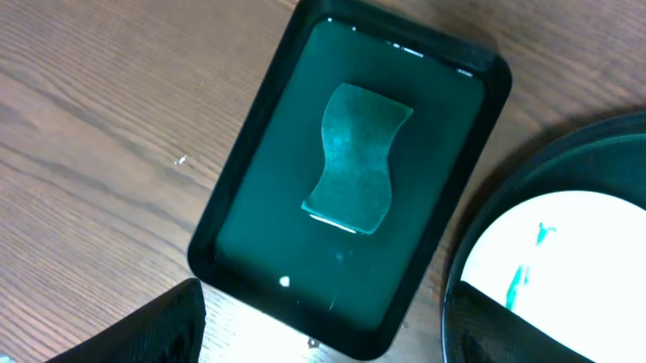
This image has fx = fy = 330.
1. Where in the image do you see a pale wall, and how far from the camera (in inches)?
Not in view
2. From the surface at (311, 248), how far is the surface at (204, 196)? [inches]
4.5 inches
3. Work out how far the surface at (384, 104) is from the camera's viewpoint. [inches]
10.6 inches
